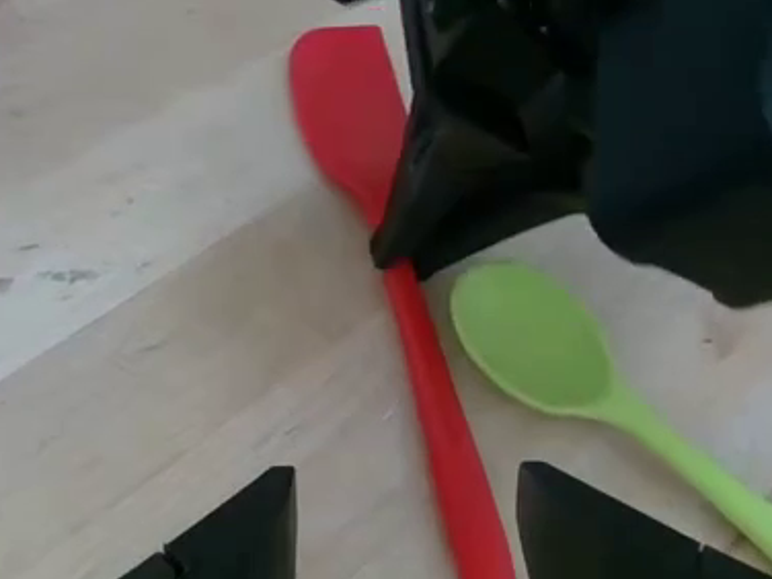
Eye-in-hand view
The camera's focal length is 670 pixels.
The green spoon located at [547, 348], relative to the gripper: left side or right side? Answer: I'd say right.
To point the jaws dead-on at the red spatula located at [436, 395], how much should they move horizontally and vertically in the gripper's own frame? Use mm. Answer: Go 19 mm to the right and 21 mm down.
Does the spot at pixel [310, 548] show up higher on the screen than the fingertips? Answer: No.
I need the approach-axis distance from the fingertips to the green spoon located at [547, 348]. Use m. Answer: Roughly 0.105 m ahead of the tips.
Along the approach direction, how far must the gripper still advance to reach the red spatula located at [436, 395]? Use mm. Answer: 91 mm more.
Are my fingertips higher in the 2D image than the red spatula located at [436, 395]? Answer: No.
